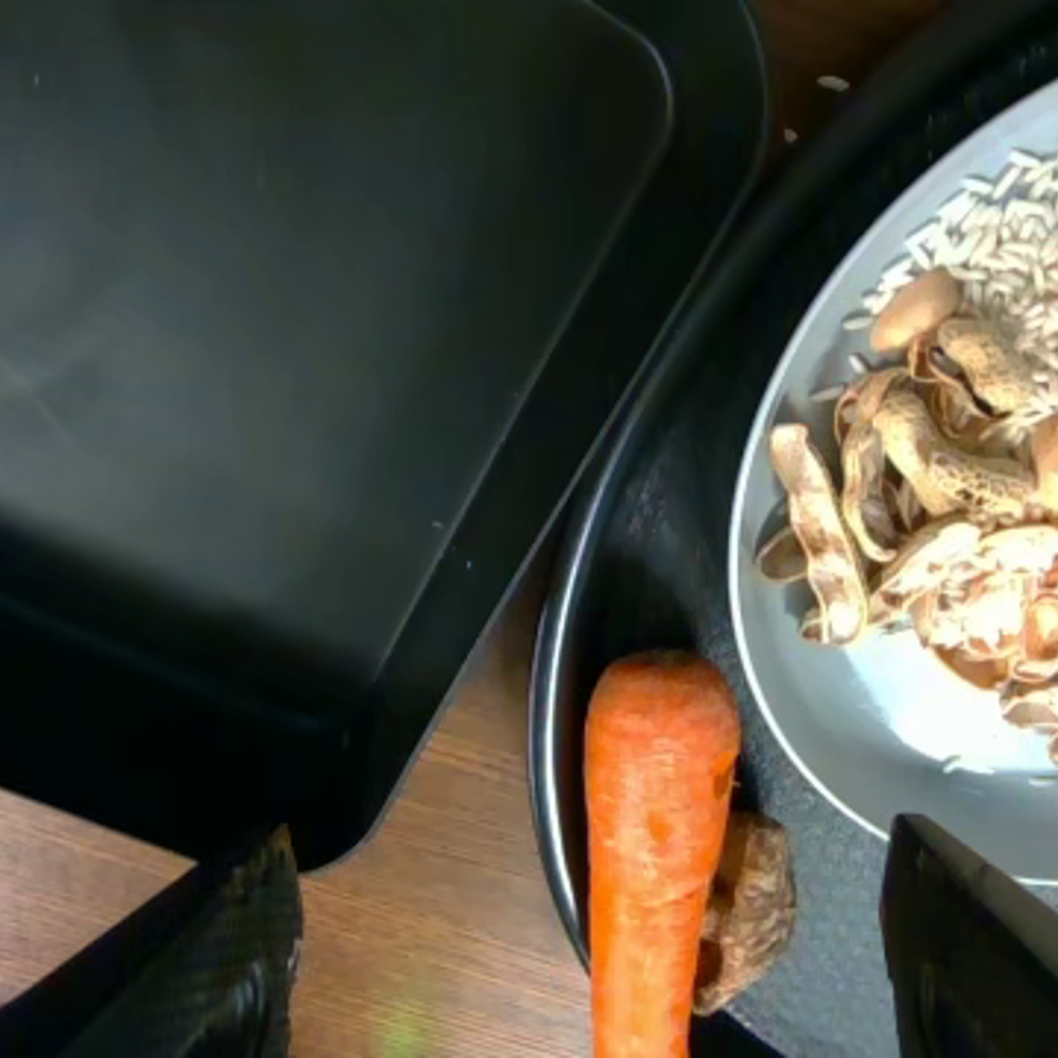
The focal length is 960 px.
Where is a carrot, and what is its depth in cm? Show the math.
Pixel: (665, 721)
Edges: (592, 855), (718, 855)
Size in the image = 718 − 592 = 126 px
True size ≈ 2.7 cm
Distance from the camera = focal length × true size ÷ size in the image = 960 × 2.7 ÷ 126 = 20.6 cm
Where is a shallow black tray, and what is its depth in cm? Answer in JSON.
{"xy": [168, 292], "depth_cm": 18.5}
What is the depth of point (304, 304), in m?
0.187
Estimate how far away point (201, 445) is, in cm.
19.7
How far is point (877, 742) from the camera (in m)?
0.229
